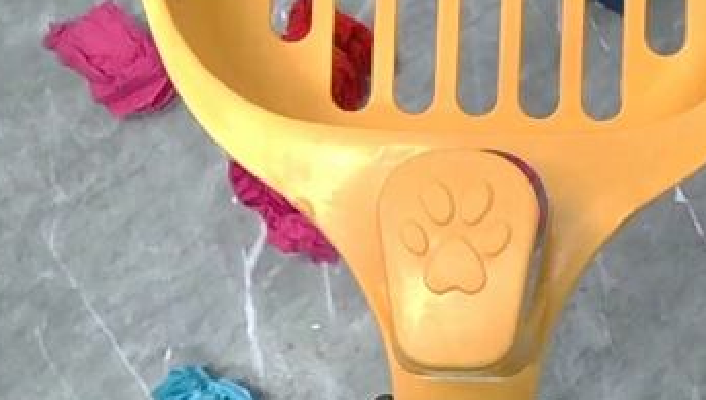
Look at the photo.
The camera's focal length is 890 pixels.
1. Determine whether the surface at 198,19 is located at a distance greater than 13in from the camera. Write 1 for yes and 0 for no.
0
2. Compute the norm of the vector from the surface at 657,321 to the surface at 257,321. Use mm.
152
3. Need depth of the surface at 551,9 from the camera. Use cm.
35.6
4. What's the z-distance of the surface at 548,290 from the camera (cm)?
12.2
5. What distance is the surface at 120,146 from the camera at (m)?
0.363
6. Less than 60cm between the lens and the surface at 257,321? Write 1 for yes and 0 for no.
1
